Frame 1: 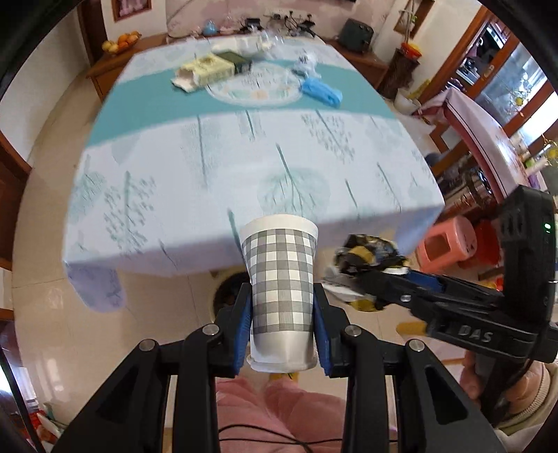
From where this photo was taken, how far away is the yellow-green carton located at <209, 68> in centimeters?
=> The camera is 30.3 cm from the yellow-green carton located at <209, 68>.
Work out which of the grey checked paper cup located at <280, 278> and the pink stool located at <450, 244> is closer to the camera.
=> Going with the grey checked paper cup.
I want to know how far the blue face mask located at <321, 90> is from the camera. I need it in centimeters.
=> It's roughly 33.9 cm from the lens.
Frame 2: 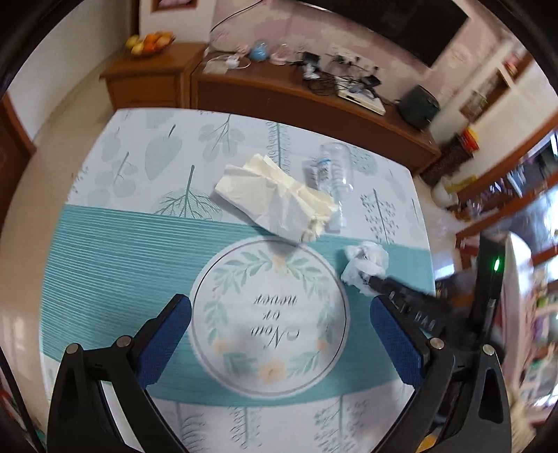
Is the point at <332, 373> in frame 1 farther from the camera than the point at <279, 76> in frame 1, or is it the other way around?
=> The more distant is the point at <279, 76> in frame 1.
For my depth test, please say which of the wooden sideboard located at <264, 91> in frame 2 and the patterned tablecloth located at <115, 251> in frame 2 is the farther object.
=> The wooden sideboard.
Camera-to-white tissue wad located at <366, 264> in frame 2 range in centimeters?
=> Close to 25.4 cm.
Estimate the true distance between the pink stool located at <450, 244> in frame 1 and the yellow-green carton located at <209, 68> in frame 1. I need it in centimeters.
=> The distance is about 116.3 cm.
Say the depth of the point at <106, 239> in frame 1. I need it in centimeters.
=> Maybe 20.9 cm.
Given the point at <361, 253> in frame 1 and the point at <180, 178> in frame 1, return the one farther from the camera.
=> I think the point at <180, 178> in frame 1.
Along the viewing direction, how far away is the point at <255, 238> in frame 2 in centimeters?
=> Maybe 26.5 cm.
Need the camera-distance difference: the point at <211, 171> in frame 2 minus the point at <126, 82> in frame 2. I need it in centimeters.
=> Depth difference is -35.5 cm.
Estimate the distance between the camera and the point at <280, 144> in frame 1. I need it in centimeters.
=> Depth: 29.5 cm.
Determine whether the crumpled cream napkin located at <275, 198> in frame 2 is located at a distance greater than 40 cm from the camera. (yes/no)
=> no
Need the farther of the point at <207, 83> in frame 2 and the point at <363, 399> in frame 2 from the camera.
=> It's the point at <207, 83> in frame 2.
